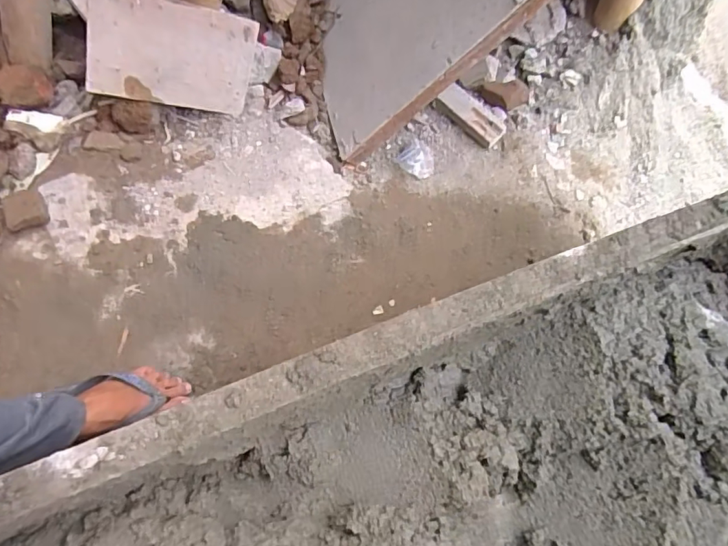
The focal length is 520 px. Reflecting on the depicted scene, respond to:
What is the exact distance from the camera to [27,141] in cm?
104.1

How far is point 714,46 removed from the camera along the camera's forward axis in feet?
5.00

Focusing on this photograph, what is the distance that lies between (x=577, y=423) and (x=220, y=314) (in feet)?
2.05

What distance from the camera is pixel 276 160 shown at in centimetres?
109.9

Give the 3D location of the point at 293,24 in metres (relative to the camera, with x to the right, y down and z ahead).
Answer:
(-0.165, -0.579, 1.205)

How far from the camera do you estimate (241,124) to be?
3.695 feet

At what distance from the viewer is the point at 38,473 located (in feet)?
1.76

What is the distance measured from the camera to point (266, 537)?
0.62 metres

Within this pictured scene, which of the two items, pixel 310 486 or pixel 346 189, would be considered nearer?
pixel 310 486

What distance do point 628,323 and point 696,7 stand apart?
33.92 inches

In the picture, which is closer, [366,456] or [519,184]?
[366,456]

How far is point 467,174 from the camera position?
114.8 centimetres

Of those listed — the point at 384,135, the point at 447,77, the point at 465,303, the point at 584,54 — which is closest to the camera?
the point at 465,303

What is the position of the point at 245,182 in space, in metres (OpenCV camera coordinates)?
(-0.245, -0.186, 1.070)

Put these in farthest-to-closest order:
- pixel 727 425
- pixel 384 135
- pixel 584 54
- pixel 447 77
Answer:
pixel 584 54 > pixel 384 135 > pixel 447 77 > pixel 727 425

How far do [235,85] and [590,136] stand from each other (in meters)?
0.82

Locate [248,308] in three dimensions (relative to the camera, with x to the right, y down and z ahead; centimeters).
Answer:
(-21.5, 6.6, 96.5)

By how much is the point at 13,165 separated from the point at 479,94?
1.02 meters

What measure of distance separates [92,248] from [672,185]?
1323mm

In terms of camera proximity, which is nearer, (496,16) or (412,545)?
(412,545)

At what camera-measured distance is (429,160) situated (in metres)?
1.16

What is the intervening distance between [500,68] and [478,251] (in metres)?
0.47

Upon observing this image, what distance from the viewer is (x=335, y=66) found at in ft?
3.85
